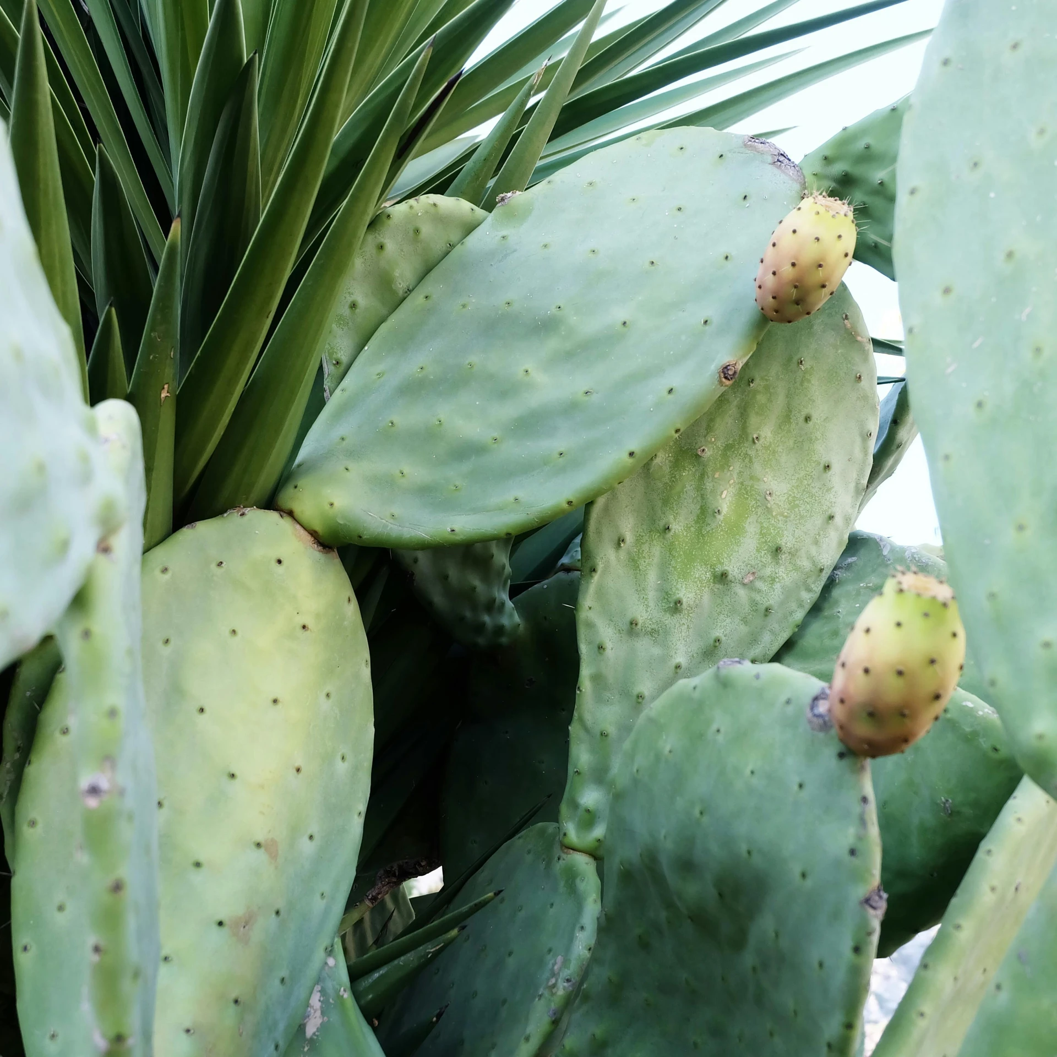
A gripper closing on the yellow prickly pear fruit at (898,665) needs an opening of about 5cm.
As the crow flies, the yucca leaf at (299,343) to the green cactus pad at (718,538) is 25cm.
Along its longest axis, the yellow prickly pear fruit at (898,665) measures 7cm.
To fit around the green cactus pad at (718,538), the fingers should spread 12cm.
